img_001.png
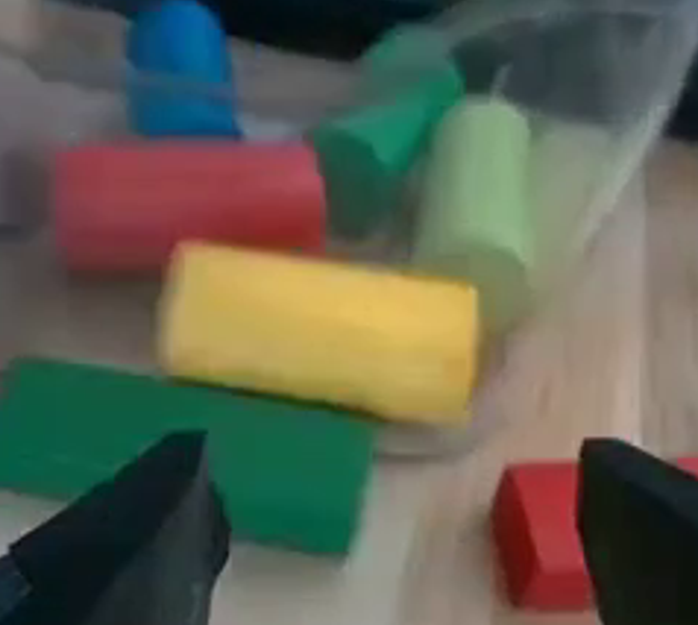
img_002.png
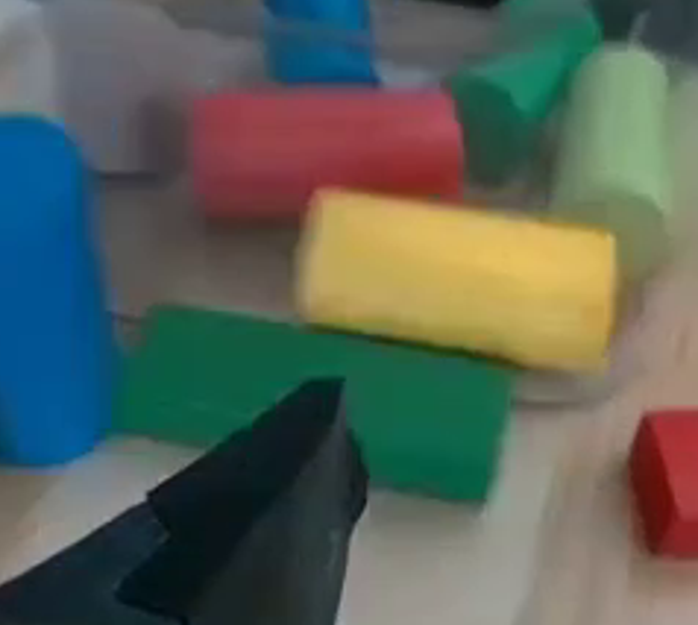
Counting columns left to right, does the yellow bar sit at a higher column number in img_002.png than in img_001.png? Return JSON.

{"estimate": "yes"}

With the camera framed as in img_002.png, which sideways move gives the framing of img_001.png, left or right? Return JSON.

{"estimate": "right"}

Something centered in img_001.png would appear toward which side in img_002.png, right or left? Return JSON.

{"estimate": "right"}

